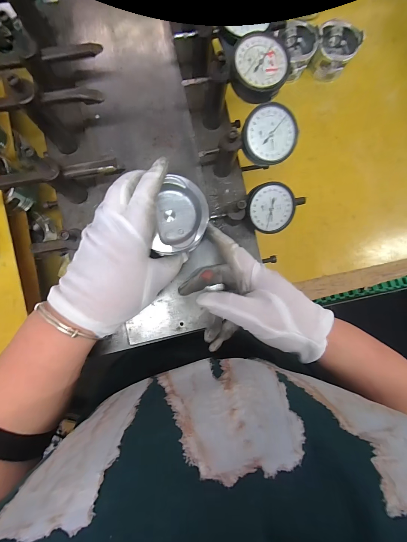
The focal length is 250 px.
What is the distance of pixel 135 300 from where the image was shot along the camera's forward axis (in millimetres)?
216

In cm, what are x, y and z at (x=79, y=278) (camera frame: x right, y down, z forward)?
(-10.2, 0.6, 20.7)

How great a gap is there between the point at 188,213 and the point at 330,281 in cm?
31.9

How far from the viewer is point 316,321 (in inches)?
8.35

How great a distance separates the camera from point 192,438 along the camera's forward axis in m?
0.13

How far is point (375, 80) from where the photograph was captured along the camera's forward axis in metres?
0.48

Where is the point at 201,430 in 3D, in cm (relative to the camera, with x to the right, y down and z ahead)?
(-0.1, 8.4, 13.3)

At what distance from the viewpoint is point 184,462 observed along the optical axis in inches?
4.80

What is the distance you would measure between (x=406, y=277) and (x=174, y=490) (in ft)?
1.80

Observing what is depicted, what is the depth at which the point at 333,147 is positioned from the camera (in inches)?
18.62

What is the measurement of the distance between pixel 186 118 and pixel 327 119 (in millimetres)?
335

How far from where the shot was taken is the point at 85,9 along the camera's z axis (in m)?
0.30

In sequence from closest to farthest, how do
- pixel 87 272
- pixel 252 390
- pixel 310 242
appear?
pixel 252 390, pixel 87 272, pixel 310 242

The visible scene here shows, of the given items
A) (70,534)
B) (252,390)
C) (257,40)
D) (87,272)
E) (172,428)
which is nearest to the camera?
(70,534)

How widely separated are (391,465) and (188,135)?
0.32 meters

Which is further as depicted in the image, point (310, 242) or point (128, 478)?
point (310, 242)

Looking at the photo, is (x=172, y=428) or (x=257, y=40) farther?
(x=257, y=40)

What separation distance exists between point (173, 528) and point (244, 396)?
67mm

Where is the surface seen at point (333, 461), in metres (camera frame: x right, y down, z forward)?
(0.060, 0.087, 0.116)

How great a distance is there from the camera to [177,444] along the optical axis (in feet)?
0.42

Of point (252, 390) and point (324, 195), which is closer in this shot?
point (252, 390)

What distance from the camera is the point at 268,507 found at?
10.8cm

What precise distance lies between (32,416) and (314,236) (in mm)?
463
